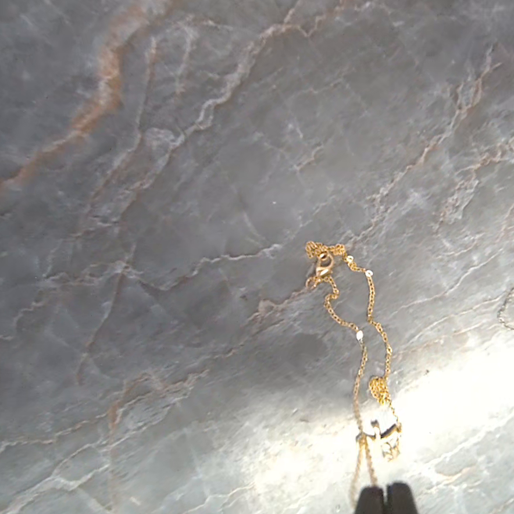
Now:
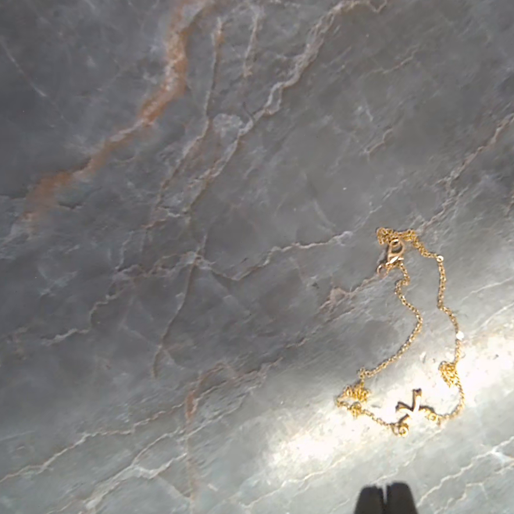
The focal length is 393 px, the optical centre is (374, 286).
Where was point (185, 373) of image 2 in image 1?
[110, 382]
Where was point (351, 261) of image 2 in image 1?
[280, 274]
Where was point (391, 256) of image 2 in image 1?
[320, 270]
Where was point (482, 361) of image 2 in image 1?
[413, 377]
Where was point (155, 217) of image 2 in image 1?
[84, 226]
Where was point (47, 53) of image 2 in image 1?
out of view
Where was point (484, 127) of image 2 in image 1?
[412, 146]
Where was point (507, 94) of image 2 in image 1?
[434, 116]
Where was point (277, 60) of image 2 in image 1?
[209, 79]
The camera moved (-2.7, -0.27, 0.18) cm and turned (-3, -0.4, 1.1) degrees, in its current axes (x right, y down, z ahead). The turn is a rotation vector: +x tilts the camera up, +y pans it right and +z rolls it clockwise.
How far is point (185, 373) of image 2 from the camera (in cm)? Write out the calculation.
Match in image 1: (110, 382)
Lens distortion: small
Corrected for the turn = (110, 382) rotated by (3, 0.4, -1.1) degrees = (119, 365)
Shift in x = 119 - 185 = -66 px
Pixels from centre = 119 - 374 = -255 px
Depth = (focal length * move right - pixels from centre * move ahead) / shift = (393 * (-2.7) - (-255) * 0.18) / (-66) = (-1061.1 - (-45.9)) / (-66) = -1015.2 / (-66) = 15.4 cm
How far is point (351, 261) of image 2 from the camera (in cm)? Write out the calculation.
Match in image 1: (280, 274)
Lens distortion: small
Corrected for the turn = (280, 274) rotated by (3, 0.4, -1.1) degrees = (282, 255)
Shift in x = 282 - 351 = -69 px
Pixels from centre = 282 - 374 = -92 px
Depth = (focal length * move right - pixels from centre * move ahead) / shift = (393 * (-2.7) - (-92) * 0.18) / (-69) = (-1061.1 - (-16.56)) / (-69) = -1044.54 / (-69) = 15.1 cm
